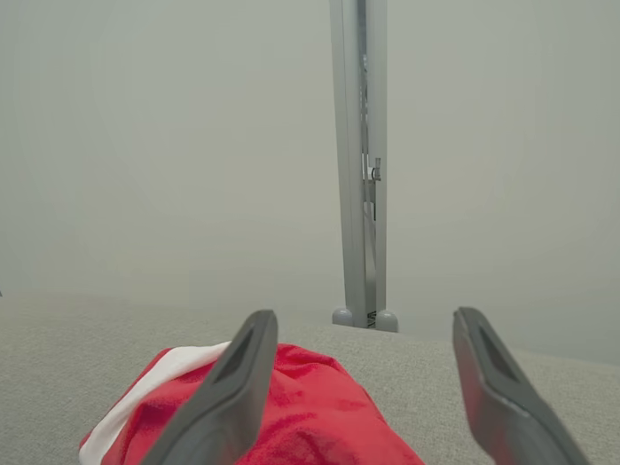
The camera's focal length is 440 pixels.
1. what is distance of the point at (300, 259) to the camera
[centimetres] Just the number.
75.2
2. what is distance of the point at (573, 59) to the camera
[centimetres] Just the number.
52.4
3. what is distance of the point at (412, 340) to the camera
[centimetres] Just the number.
41.1
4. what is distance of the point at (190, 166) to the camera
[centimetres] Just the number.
78.9
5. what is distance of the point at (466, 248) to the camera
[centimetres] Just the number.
63.9
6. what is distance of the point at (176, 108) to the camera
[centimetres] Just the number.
76.8
